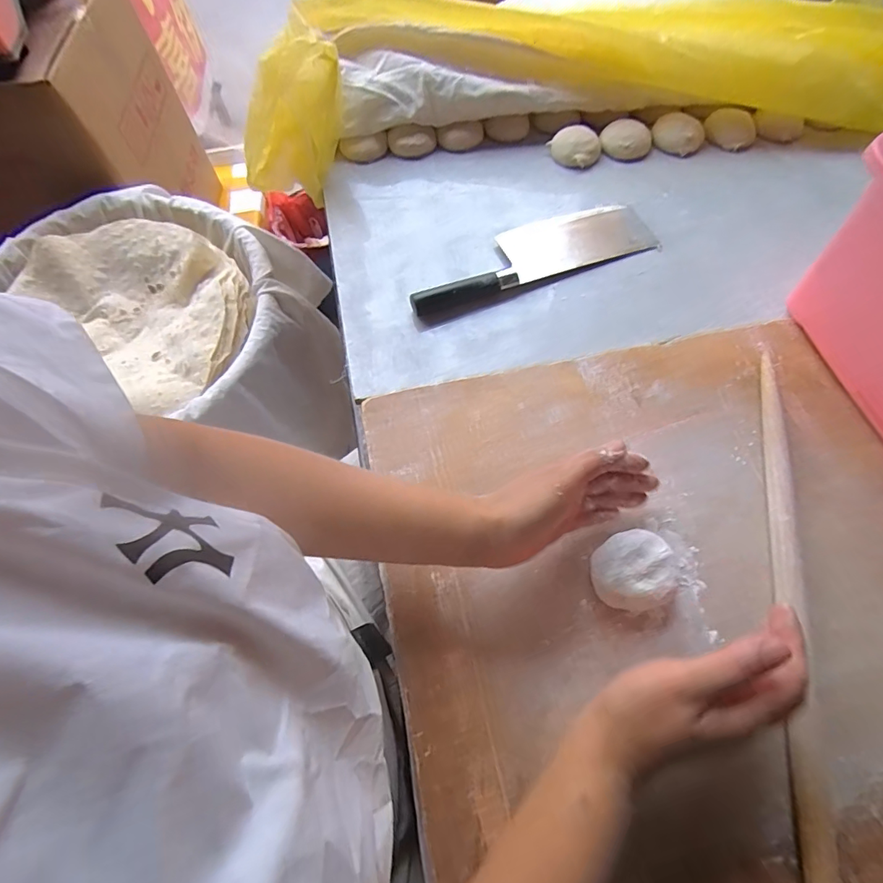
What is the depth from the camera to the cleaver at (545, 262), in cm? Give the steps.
Edges: (410, 295), (645, 223)
True span across the view ≈ 27.5 cm
Span in the image = √((645 − 410)² + (295 − 223)²) = 246 px
Focal length ≈ 470 px
Depth = focal length × true span / span in the image = 470 × 27.5 / 246 = 52.5 cm
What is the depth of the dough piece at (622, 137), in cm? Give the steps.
Edges: (599, 139), (652, 139)
True span across the view ≈ 6.8 cm
Span in the image = 652 − 599 = 53 px
Depth = focal length × true span / span in the image = 470 × 6.8 / 53 = 60.3 cm
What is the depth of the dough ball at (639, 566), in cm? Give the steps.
Edges: (589, 571), (678, 571)
True span across the view ≈ 6.9 cm
Span in the image = 678 − 589 = 89 px
Depth = focal length × true span / span in the image = 470 × 6.9 / 89 = 36.4 cm
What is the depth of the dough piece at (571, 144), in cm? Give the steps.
Edges: (548, 146), (601, 146)
True span across the view ≈ 6.9 cm
Span in the image = 601 − 548 = 53 px
Depth = focal length × true span / span in the image = 470 × 6.9 / 53 = 61.2 cm
